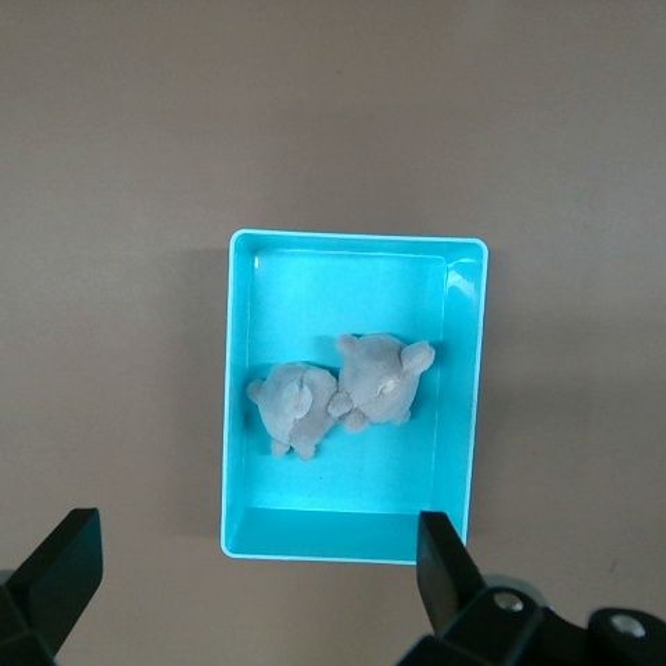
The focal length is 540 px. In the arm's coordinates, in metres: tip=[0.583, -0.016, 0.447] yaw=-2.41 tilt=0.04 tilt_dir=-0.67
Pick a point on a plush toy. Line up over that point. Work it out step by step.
Plush toy: at (382, 368)
Going straight down, the gripper lands at: (286, 381)
Error right in the image ≈ 0.096 m
Error up in the image ≈ 0.012 m
Image right, in the arm's axes = (cos(yaw), sin(yaw)) = (cos(-2.41), sin(-2.41)) = (-0.744, -0.668)
Image up, in the arm's axes = (-sin(yaw), cos(yaw)) = (0.668, -0.744)
Move = error right * image right + error up * image up = 0.096 * (-0.744, -0.668) + 0.012 * (0.668, -0.744) = (-0.063, -0.073) m
Goal = tip + move = (0.583, -0.016) + (-0.063, -0.073) = (0.520, -0.089) m
Distance to move = sqrt((-0.063)^2 + (-0.073)^2) = 0.096 m
Already lined up (within 0.02 m)? 0.096 >= 0.02, so no
